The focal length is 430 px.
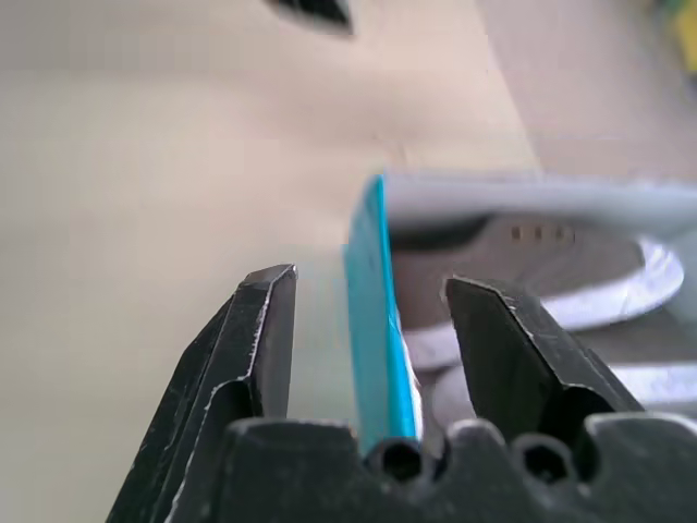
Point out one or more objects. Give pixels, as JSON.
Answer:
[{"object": "turquoise wall", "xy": [381, 328]}]

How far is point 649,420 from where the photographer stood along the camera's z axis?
6.1 centimetres

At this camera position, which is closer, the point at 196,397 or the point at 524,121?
the point at 196,397

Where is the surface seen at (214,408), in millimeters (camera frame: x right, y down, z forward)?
(-18, 20, 59)

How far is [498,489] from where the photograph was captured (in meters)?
0.052

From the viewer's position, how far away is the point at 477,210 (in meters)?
0.210

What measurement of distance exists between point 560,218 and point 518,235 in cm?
3.2

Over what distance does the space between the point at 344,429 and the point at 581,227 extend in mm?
217

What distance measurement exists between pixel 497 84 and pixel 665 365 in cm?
21.9

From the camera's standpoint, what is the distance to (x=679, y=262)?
208mm

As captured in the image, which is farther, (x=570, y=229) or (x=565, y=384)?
(x=570, y=229)

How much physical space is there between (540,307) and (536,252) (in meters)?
0.144

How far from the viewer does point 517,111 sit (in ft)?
1.040

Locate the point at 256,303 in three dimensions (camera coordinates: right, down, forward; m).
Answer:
(-0.015, 0.008, 0.075)

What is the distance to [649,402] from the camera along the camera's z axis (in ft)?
0.640

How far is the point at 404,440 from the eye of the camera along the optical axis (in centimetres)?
5.8

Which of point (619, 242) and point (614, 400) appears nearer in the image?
point (614, 400)

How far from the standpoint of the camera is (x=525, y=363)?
0.226ft
